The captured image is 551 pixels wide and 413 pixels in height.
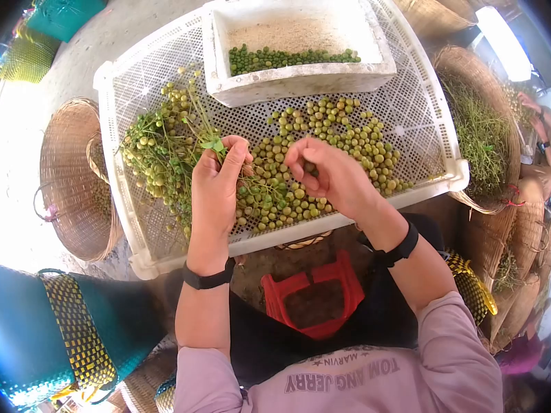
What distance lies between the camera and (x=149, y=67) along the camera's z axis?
0.39 metres

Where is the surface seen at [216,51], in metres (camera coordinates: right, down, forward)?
(-0.101, -0.269, 0.282)

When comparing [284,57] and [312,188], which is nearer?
[312,188]

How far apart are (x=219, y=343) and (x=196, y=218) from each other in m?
0.22

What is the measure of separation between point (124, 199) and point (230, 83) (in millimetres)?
373

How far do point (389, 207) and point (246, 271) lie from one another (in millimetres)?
786

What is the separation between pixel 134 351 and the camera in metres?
0.67

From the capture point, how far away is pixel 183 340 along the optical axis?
0.882ft

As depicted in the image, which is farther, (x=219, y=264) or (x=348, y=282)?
(x=348, y=282)

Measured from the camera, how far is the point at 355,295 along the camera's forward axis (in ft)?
2.07

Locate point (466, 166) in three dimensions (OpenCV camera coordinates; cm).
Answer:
(41.9, -9.4, 31.6)

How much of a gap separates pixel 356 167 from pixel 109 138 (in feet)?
1.80

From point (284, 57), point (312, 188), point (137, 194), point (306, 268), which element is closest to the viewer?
point (312, 188)

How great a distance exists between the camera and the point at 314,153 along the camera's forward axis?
0.783 ft

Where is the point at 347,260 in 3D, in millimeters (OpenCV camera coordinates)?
(309, 228, 850)

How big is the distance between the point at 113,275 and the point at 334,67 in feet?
5.01

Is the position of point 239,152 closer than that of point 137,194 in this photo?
Yes

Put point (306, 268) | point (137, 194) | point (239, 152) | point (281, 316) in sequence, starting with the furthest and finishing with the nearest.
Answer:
point (306, 268) → point (281, 316) → point (137, 194) → point (239, 152)

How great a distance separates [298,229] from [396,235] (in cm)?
18.1

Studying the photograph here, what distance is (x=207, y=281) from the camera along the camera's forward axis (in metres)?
0.25

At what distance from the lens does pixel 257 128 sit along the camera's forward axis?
0.41 metres

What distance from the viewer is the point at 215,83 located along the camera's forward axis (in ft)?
0.95

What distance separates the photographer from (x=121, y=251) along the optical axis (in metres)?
1.01
